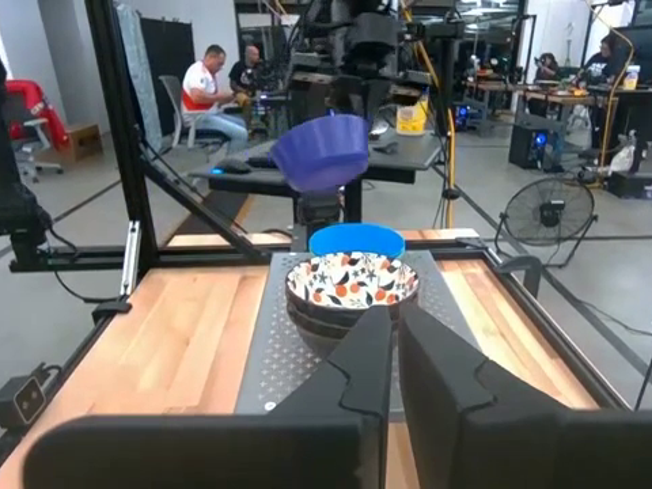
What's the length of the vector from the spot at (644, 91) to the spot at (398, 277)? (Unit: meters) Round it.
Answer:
4.9 m
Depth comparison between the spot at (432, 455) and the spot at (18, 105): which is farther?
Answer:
the spot at (18, 105)
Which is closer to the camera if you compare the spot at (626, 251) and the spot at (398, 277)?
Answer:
the spot at (398, 277)
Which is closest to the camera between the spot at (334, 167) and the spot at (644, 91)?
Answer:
the spot at (334, 167)
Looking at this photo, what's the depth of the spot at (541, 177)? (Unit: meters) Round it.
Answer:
4.5 m
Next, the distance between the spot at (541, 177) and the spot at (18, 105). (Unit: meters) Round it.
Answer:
5.4 m
